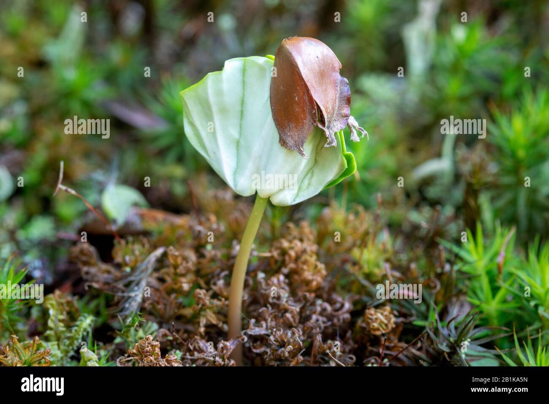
Width-wise, the beech seedling located at (273, 134) comes in at 1 in.
The distance of the twig located at (84, 200) from the brown seed husk located at (307, 93) is about 2 in.
When the beech seedling located at (273, 134) is compared to the brown seed husk located at (307, 93), the one with the greater longest dimension is the beech seedling.
